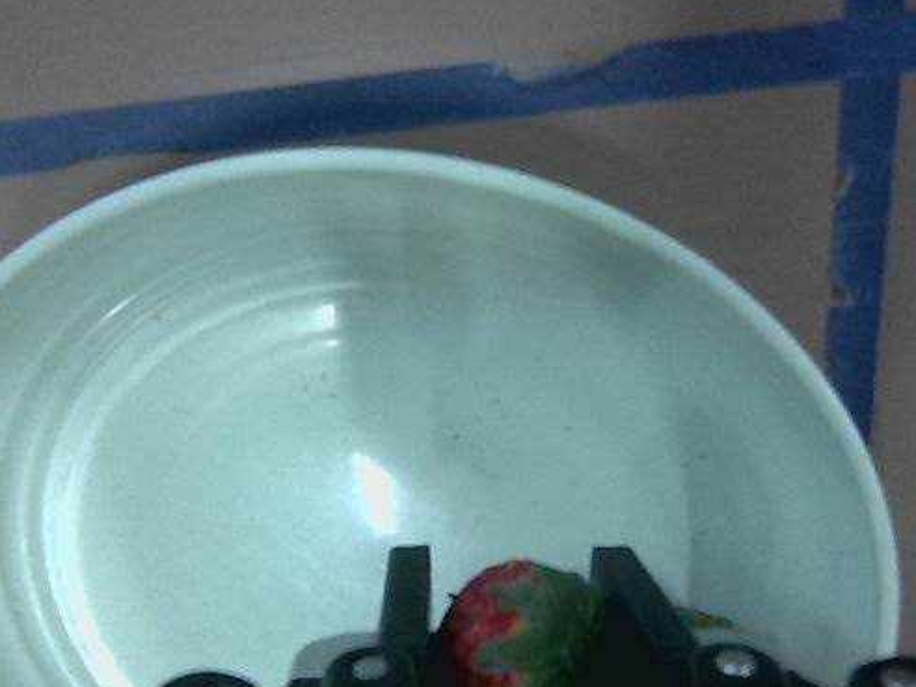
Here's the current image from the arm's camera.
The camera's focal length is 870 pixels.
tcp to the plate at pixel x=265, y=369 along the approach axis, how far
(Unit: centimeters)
About 1.8cm
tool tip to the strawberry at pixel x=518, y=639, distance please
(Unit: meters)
About 0.033m
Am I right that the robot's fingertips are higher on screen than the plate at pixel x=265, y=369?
No
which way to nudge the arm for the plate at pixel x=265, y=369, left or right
Left
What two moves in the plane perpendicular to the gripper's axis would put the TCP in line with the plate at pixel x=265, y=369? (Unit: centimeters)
4.9cm left / 4.0cm up
